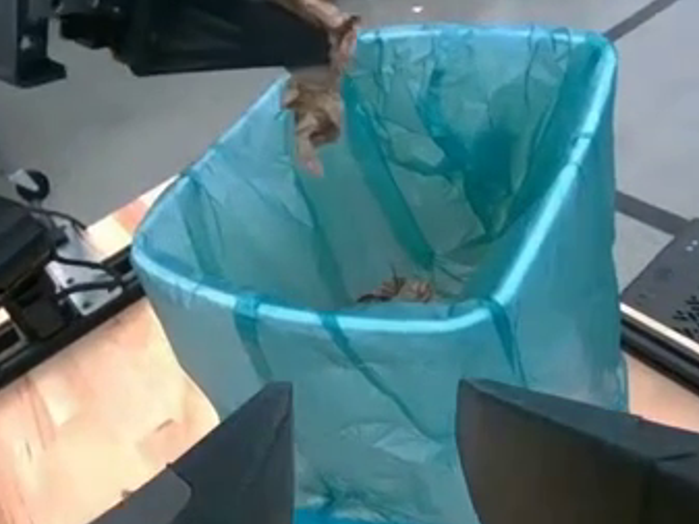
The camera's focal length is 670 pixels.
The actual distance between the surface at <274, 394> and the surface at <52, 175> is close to 108 in.
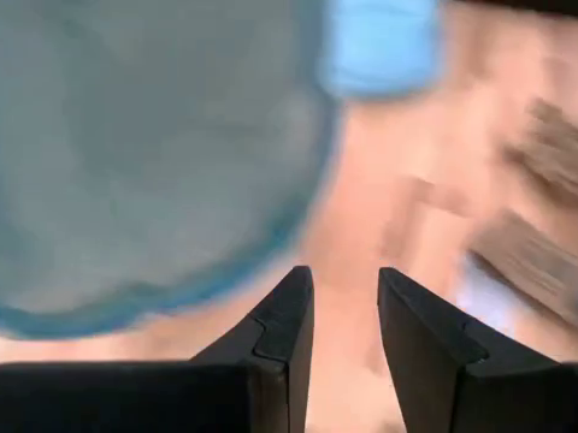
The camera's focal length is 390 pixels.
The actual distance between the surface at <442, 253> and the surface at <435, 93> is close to 8 in.
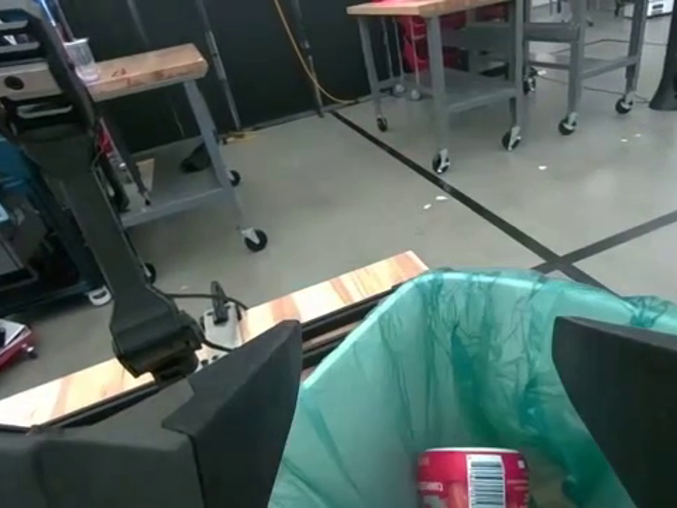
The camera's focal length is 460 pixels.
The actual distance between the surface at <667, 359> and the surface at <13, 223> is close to 106 in.
